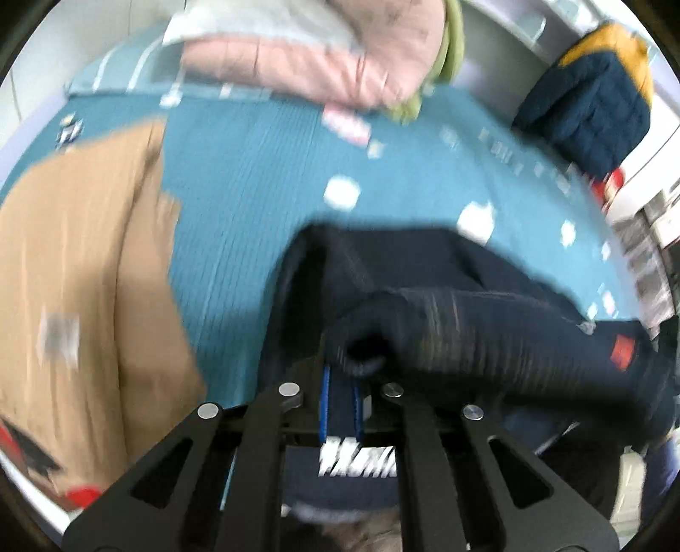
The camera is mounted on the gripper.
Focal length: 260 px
Please report the distance between the lens and the spot at [222, 382]. 0.18 metres
Compared with the spot at [547, 176], is the spot at [304, 370] farther from the camera? (yes/no) no
Camera-wise, the spot at [151, 315] or the spot at [373, 494], which is closer? the spot at [151, 315]
What's the front-to-back distance from the spot at [149, 288] to the spot at [235, 292], relative to the camera? 0.09 metres
What is the distance between the spot at [151, 315] and the spot at [149, 288], measured point to point? 0.02 metres
